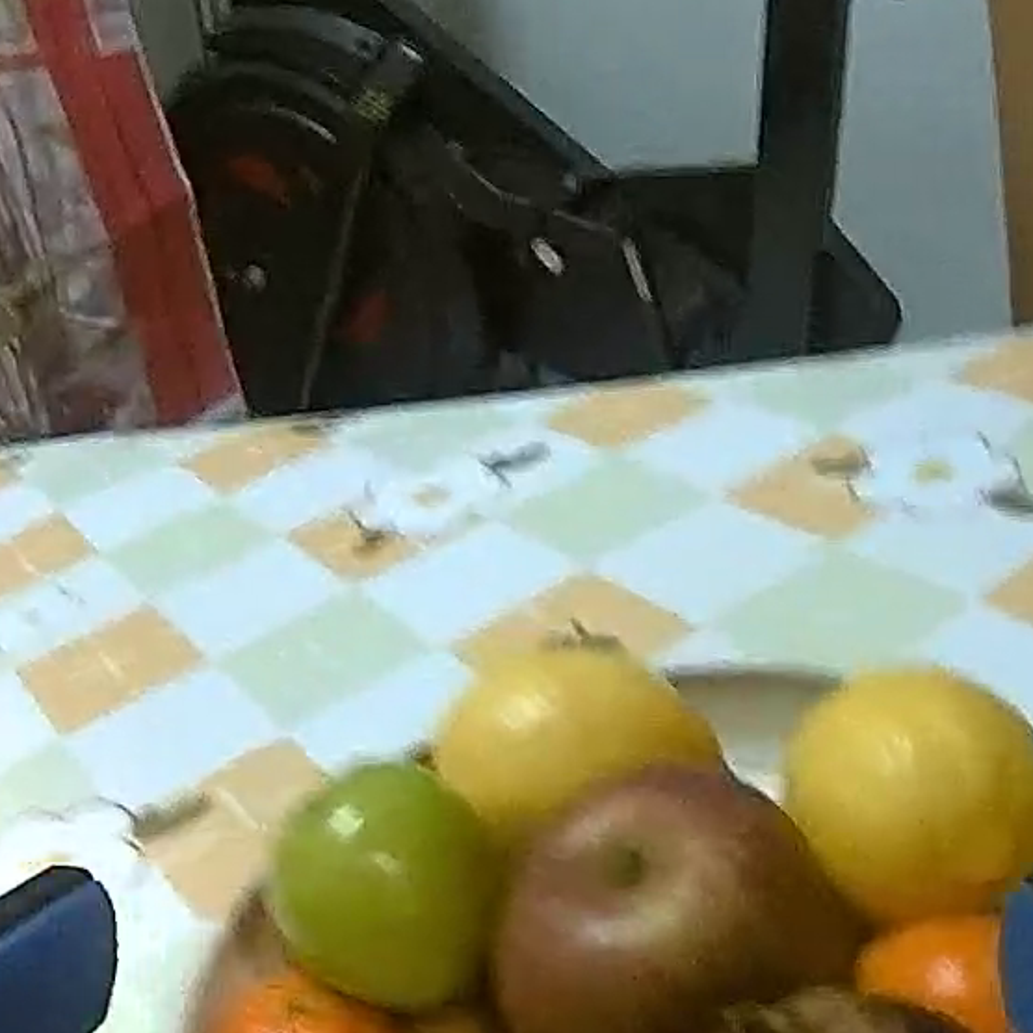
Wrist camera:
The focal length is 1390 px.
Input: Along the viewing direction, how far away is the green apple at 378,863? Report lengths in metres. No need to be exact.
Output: around 0.25 m
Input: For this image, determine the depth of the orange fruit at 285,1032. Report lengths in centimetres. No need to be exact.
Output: around 26 cm
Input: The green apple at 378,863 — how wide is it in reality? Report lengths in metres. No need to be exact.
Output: around 0.04 m
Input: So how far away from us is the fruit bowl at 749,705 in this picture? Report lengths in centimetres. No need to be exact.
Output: around 34 cm
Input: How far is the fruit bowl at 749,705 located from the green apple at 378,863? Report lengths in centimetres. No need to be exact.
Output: around 12 cm
